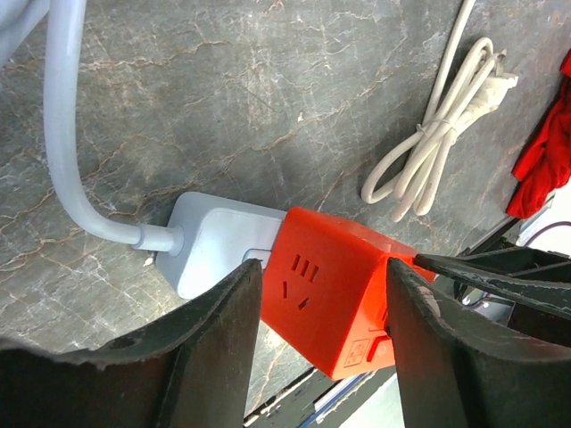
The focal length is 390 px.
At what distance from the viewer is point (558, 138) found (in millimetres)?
487

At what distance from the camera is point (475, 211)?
1.467 feet

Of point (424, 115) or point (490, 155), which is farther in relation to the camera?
point (490, 155)

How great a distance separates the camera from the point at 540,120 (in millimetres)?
486

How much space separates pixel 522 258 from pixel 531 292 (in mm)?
49

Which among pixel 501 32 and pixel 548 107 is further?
pixel 548 107

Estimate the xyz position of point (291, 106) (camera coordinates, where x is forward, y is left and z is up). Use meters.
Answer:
(0.204, -0.004, 0.057)

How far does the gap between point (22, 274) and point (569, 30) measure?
58.6 centimetres

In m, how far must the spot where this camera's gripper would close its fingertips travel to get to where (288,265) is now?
0.039

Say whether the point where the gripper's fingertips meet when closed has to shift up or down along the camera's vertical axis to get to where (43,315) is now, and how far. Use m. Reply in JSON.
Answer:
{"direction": "down", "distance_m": 0.021}

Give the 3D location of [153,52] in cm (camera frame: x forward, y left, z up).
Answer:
(15.2, 4.9, 6.2)

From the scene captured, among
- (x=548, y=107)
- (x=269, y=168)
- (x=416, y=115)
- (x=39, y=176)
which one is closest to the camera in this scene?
(x=39, y=176)

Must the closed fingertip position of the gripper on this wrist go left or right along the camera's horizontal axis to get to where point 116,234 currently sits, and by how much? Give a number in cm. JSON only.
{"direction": "left", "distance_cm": 7.6}

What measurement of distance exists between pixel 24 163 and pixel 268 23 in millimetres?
113

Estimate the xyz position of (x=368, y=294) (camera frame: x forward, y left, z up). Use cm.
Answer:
(15.6, -3.4, -3.3)

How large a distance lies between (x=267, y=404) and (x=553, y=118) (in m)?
0.504

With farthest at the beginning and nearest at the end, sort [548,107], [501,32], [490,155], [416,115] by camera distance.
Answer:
1. [548,107]
2. [490,155]
3. [501,32]
4. [416,115]

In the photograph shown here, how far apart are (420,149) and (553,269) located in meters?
0.122

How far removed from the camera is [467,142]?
36.0 cm

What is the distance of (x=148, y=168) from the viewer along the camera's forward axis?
168 mm

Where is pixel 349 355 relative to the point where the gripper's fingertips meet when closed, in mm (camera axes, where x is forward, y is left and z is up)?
(12, -13, -41)

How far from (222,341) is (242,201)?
0.394 feet

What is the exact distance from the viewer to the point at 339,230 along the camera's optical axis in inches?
6.84

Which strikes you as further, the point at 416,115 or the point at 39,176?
the point at 416,115

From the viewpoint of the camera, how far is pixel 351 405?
15.74 inches

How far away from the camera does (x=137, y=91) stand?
154mm

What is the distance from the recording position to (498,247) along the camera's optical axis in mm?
533
